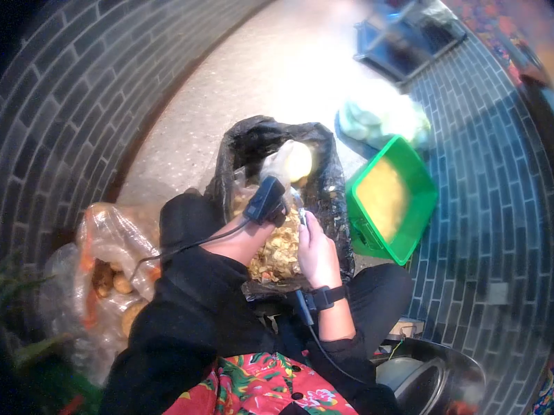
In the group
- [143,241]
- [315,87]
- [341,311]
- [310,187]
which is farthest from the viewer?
[315,87]

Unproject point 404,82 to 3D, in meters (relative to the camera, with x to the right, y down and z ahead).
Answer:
(0.958, -0.988, 1.213)

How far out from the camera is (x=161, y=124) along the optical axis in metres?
0.815

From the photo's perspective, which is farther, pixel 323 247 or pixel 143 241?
pixel 143 241

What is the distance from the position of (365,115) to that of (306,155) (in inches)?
27.63

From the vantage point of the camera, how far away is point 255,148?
1.998ft

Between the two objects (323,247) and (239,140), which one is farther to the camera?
(239,140)

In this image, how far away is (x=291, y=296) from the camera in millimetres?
319

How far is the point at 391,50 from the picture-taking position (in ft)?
3.952

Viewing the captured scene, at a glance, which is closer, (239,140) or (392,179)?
(239,140)

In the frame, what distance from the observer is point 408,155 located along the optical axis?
0.860m

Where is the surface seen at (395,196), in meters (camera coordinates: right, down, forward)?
(0.589, -0.056, 0.946)

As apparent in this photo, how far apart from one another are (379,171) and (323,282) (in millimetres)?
840

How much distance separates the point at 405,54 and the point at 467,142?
1.047 metres

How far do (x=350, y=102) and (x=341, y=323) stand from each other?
43.07 inches

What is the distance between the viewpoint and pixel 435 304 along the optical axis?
66.2 centimetres

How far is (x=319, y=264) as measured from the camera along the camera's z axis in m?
0.315

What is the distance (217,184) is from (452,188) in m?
1.063

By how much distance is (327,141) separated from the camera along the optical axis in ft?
2.141

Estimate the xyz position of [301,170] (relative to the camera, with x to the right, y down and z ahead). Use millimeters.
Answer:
(46, -70, 399)

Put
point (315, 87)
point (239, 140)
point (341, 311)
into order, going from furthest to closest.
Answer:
point (315, 87), point (239, 140), point (341, 311)

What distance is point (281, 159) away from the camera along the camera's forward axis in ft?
1.228

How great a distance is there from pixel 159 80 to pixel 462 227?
1.456 metres
